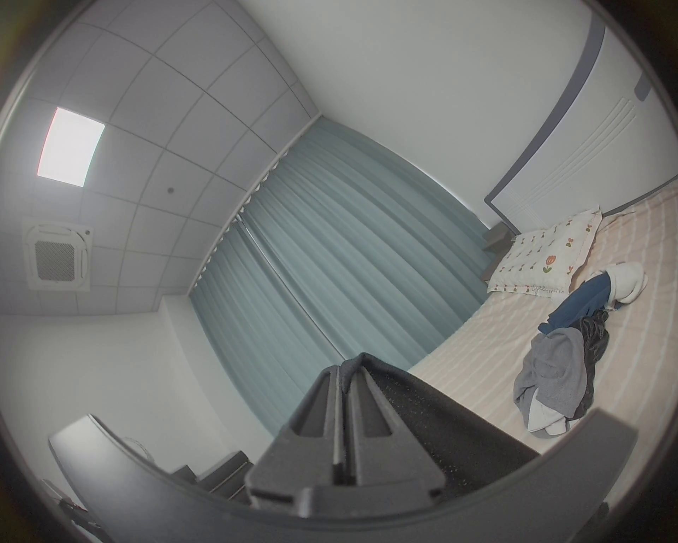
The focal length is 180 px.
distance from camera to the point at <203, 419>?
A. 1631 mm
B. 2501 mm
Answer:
A
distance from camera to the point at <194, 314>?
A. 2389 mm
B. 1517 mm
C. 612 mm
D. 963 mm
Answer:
A
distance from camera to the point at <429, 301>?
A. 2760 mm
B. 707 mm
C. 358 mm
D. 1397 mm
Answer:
D
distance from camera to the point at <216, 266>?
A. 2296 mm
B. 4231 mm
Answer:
A
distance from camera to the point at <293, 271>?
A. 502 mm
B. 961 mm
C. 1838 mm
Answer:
C
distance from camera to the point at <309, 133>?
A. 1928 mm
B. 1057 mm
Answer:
A
